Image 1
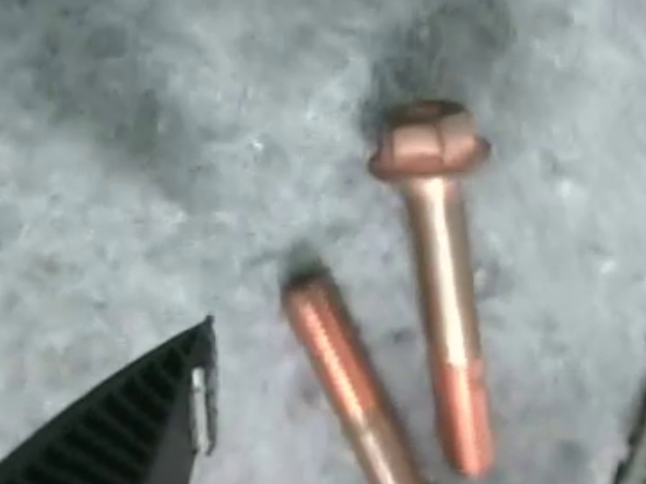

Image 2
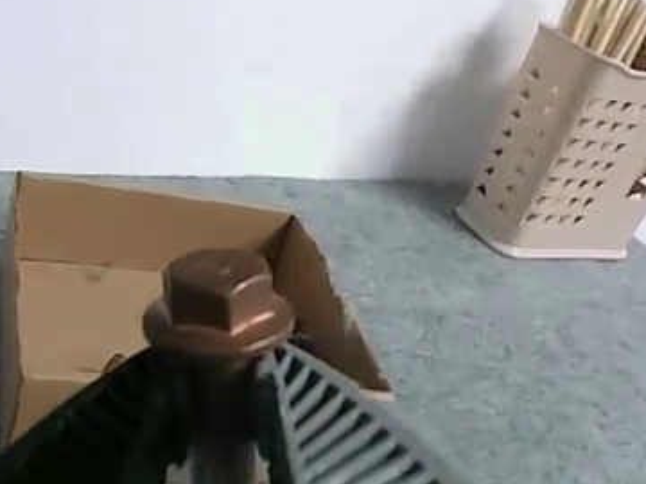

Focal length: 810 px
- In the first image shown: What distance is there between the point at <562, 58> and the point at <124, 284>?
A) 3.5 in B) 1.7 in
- A)
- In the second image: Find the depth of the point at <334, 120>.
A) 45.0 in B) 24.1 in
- B)
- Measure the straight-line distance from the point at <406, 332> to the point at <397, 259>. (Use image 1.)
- 0.6 in.
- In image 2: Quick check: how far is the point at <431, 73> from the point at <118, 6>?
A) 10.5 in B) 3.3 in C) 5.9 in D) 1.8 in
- A)
